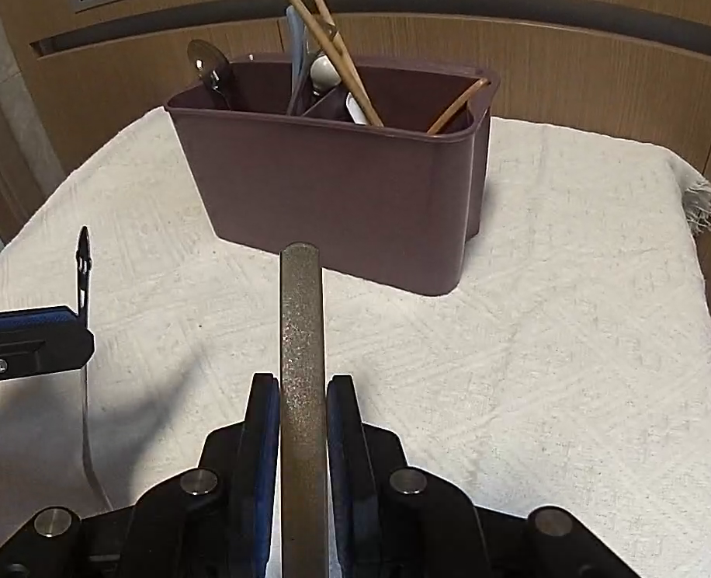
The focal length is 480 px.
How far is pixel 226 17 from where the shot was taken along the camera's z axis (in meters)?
0.442

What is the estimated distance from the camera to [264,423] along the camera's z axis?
0.098 meters

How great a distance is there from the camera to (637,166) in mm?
344

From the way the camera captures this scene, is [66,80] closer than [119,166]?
No

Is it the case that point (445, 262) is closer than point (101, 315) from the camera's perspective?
Yes

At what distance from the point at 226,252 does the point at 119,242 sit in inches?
3.84

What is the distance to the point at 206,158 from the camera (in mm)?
271

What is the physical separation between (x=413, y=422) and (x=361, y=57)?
0.216 metres

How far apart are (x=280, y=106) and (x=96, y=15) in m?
0.389

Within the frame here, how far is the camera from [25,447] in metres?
0.215

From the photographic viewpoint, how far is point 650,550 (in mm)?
157

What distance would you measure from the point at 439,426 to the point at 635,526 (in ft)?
0.353

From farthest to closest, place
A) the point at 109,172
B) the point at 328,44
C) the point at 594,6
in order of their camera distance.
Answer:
the point at 109,172, the point at 594,6, the point at 328,44

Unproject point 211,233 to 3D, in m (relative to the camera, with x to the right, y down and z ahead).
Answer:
(-0.104, -0.040, 0.332)

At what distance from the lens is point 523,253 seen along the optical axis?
28.9cm

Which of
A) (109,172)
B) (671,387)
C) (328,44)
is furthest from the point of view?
(109,172)

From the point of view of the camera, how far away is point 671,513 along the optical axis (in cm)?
16.6

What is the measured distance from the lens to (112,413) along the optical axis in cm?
23.2

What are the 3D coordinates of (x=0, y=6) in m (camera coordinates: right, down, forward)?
(-0.540, -0.438, 0.489)

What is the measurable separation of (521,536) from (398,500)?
0.89 inches

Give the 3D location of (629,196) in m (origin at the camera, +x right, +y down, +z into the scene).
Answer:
(0.213, -0.067, 0.320)

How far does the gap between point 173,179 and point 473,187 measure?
0.267 meters

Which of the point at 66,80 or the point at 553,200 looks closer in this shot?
the point at 553,200
